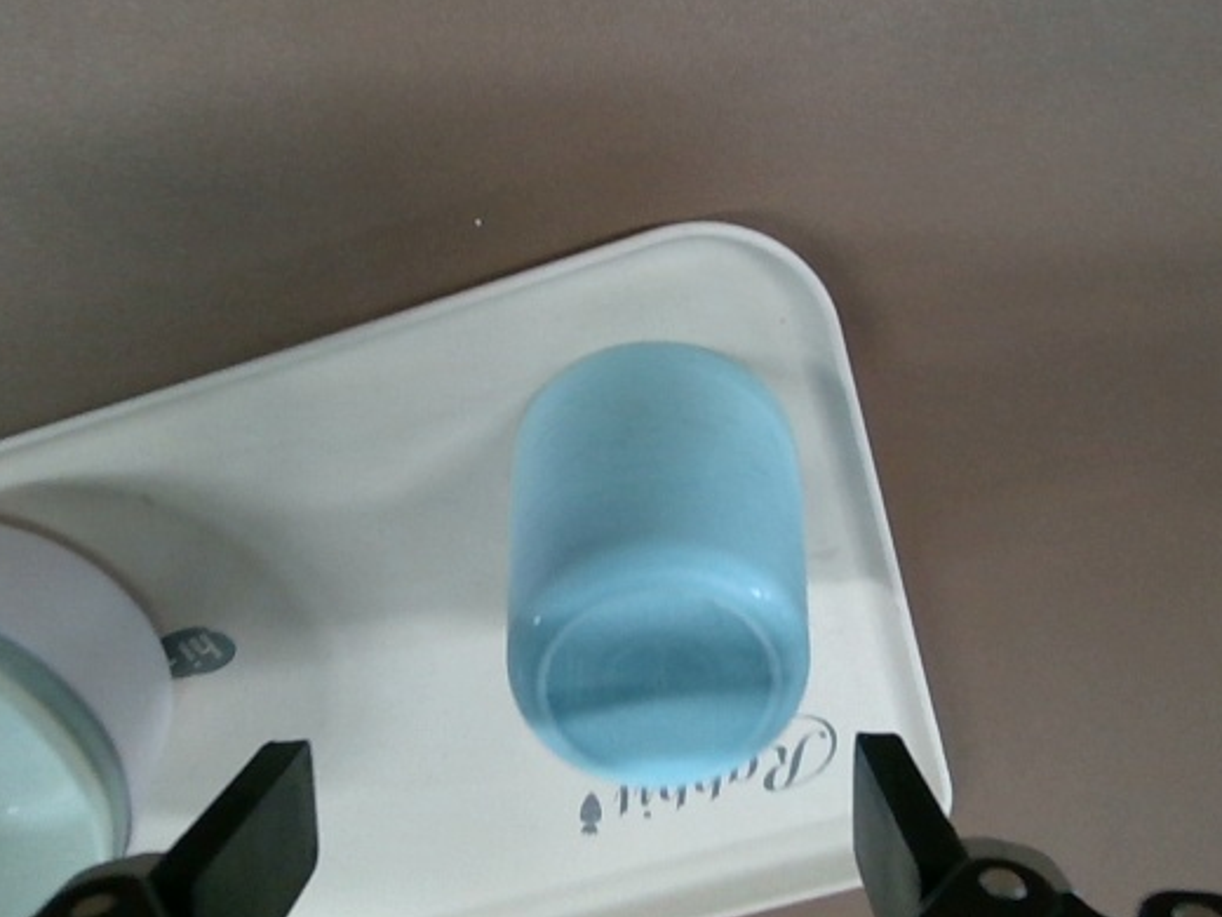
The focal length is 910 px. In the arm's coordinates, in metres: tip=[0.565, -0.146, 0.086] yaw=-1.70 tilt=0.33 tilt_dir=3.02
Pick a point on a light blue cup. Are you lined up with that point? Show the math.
Light blue cup: pixel (656, 586)
Where the gripper would land: (591, 725)
Gap right in the image: about 0.013 m
Gap up in the image: about 0.030 m
Image right, in the arm's axes = (cos(yaw), sin(yaw)) = (cos(-1.70), sin(-1.70)) = (-0.129, -0.992)
Image up, in the arm's axes = (-sin(yaw), cos(yaw)) = (0.992, -0.129)
Move = gap right * image right + gap up * image up = 0.013 * (-0.129, -0.992) + 0.030 * (0.992, -0.129) = (0.028, -0.017) m
Goal = tip + move = (0.565, -0.146) + (0.028, -0.017) = (0.593, -0.163) m
Length of the move = sqrt(0.028^2 + (-0.017)^2) = 0.033 m
Lined up (within 0.02 m)? 0.033 >= 0.02, so no
